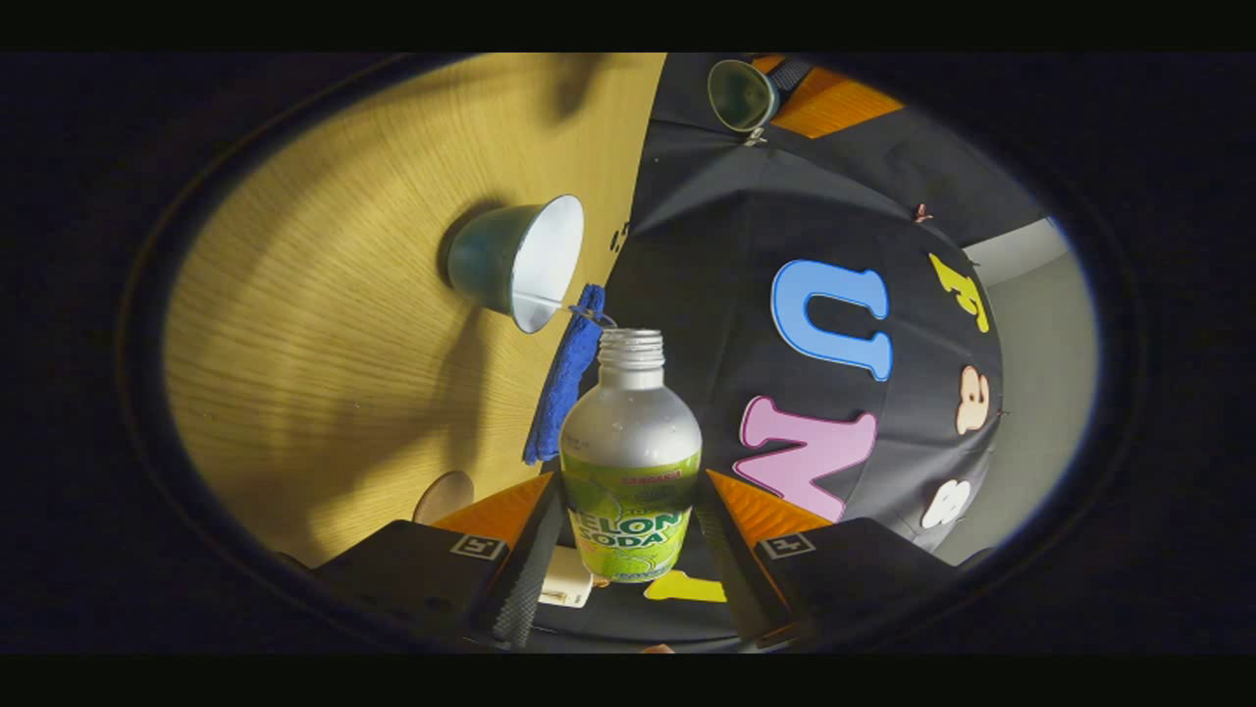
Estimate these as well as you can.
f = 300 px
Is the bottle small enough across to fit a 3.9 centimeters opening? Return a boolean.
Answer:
False
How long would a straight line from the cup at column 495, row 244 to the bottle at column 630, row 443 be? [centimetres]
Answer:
Best guess: 11.4 centimeters.
